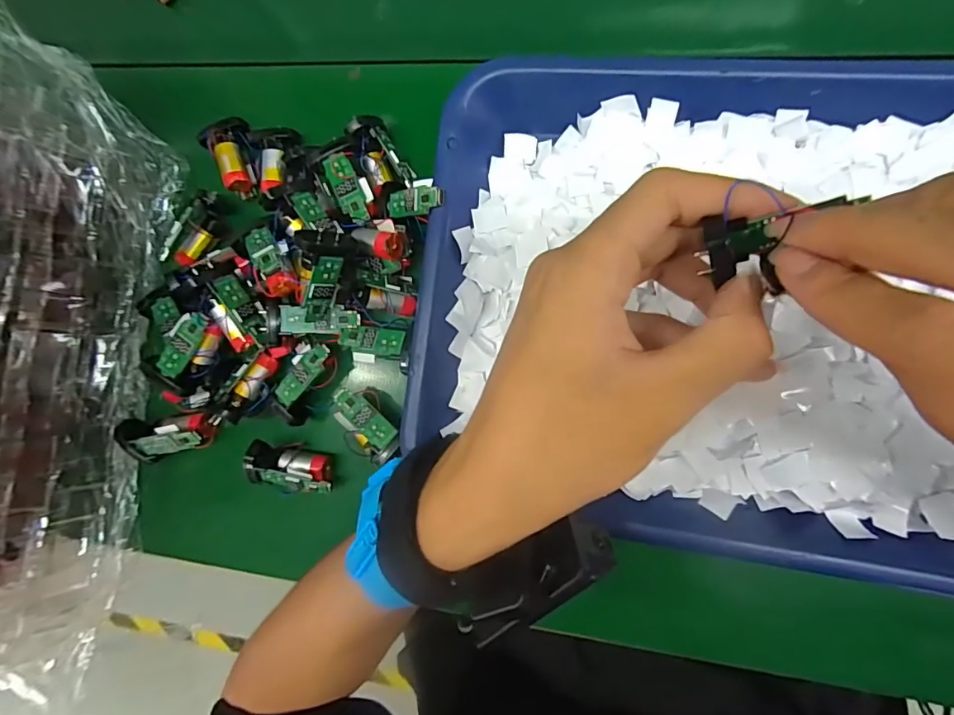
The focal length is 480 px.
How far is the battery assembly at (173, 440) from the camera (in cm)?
30.9
